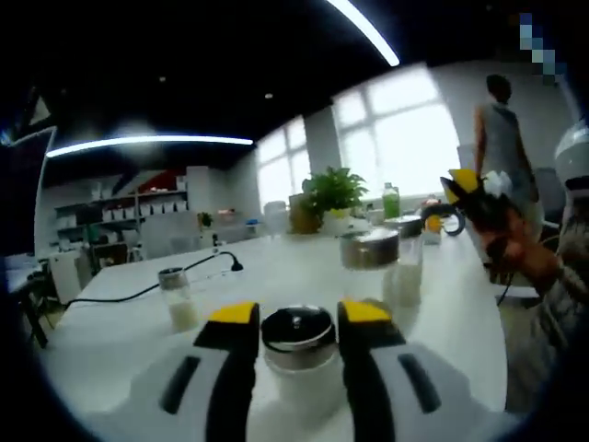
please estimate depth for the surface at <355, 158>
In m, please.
2.67 meters
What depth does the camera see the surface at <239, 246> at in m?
0.98 meters
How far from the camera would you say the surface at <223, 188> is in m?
5.36 meters
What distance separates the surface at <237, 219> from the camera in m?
2.57 meters
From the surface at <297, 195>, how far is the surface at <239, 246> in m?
0.48 meters
